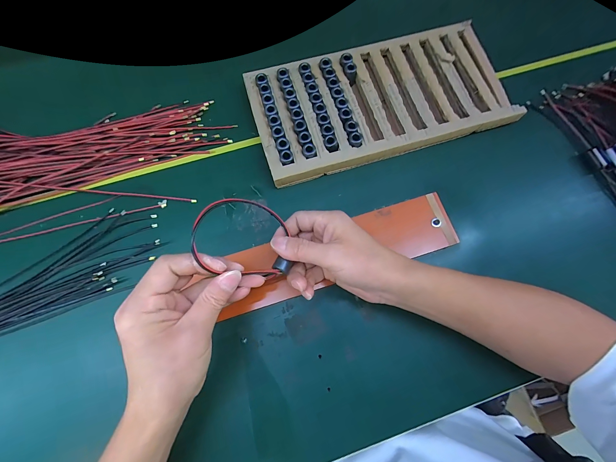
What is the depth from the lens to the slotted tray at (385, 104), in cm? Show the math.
Edges: (257, 133), (493, 67)
Real size across the line of sight ≈ 34.7 cm
Apparent size = √((493 - 257)² + (133 - 67)²) = 245 px
Focal length ≈ 270 px
Depth = focal length × real size / apparent size = 270 × 34.7 / 245 = 38.2 cm
